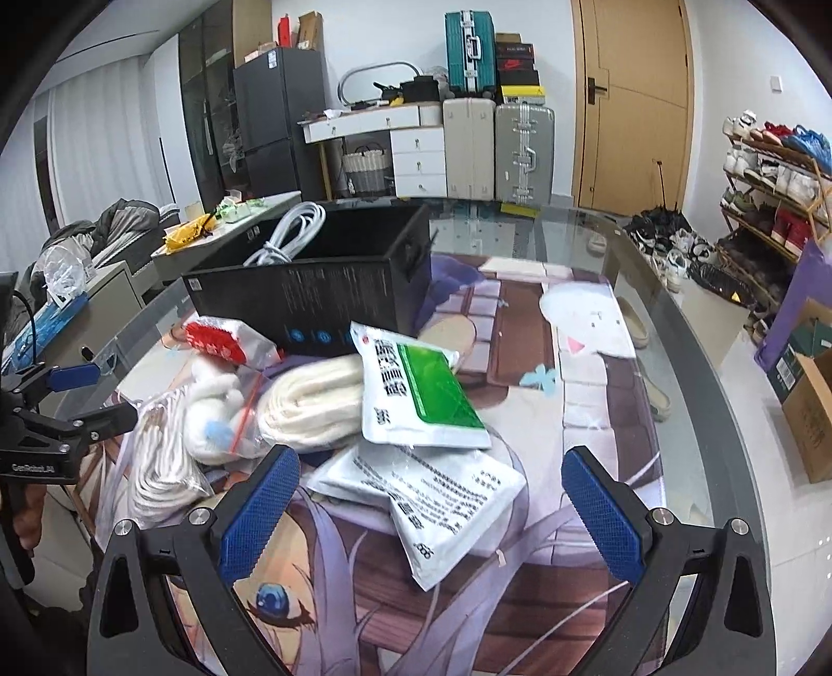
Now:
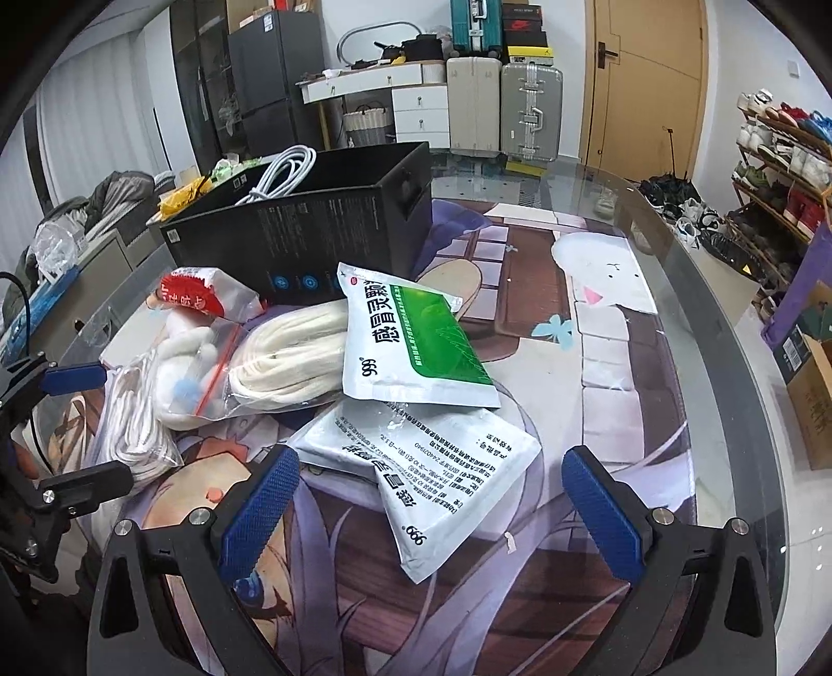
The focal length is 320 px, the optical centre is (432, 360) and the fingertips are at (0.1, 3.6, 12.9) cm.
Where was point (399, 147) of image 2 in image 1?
[401, 210]
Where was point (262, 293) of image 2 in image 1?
[279, 343]
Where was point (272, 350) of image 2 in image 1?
[295, 399]
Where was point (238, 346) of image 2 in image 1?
[262, 393]
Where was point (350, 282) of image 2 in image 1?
[362, 341]
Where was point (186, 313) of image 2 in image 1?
[210, 359]
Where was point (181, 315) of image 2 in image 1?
[206, 361]
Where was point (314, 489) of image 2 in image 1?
[334, 517]
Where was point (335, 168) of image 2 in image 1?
[344, 229]
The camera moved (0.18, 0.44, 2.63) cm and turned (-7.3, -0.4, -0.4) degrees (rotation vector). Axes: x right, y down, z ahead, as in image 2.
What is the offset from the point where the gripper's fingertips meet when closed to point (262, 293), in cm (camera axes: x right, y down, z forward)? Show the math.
In image 1: (279, 343)
Lens distortion: too large to triangulate
Depth by eye ≈ 18.4 cm
Right of the camera ≈ -11.0 cm
Down from the camera ≈ -4.3 cm
From the fingertips = (right, down, depth) − fingertips = (-11.0, -4.3, 18.4) − (0.1, 3.6, 12.9) = (-11.1, -7.9, 5.5) cm
Between the fingers? no
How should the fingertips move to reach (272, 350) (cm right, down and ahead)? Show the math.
In image 1: (295, 399)
Lens distortion: too large to triangulate
Depth by eye ≈ 13.5 cm
Right of the camera ≈ -7.4 cm
Down from the camera ≈ -0.5 cm
From the fingertips = (right, down, depth) − fingertips = (-7.4, -0.5, 13.5) − (0.1, 3.6, 12.9) = (-7.5, -4.1, 0.6) cm
Between the fingers? no
